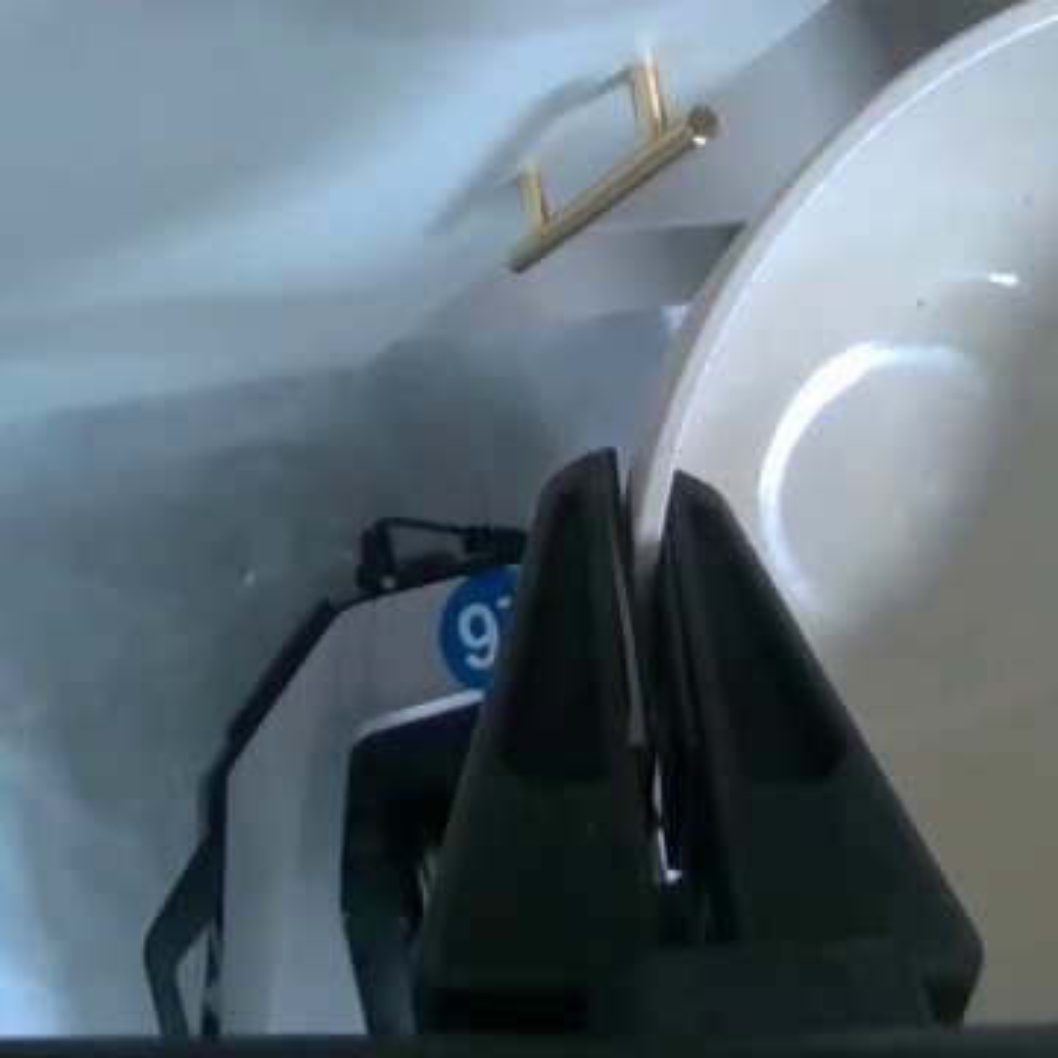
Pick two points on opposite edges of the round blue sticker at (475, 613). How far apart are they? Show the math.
Actual size: about 8.3 cm
Opposite edges: (460, 682), (485, 570)
Size in the image = sqrt((485 - 460)^2 + (682 - 570)^2) = 115 px
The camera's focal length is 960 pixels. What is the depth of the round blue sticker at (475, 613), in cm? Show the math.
Distance = focal length * actual size / size in the image = 960 * 8.3 / 115 = 69.3 cm
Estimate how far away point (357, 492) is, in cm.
91.7
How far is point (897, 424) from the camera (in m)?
0.158
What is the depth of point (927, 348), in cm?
15.5
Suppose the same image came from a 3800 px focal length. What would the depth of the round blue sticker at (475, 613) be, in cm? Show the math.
Distance = focal length * actual size / size in the image = 3800 * 8.3 / 115 = 274.3 cm
